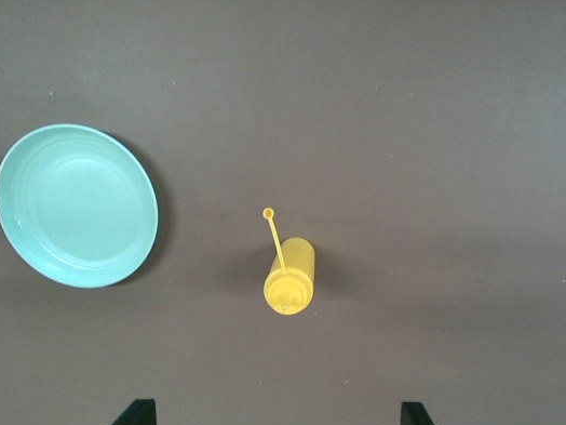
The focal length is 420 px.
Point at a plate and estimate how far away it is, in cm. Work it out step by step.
Position in the image: (75, 197)
Edges: (76, 124), (76, 286)
Size in the image = 286 - 124 = 162 px
Actual size ≈ 19.9 cm
Depth = focal length × actual size / size in the image = 420 × 19.9 / 162 = 51.6 cm
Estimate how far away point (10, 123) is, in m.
0.506
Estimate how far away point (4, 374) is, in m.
0.597
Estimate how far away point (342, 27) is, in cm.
47.0
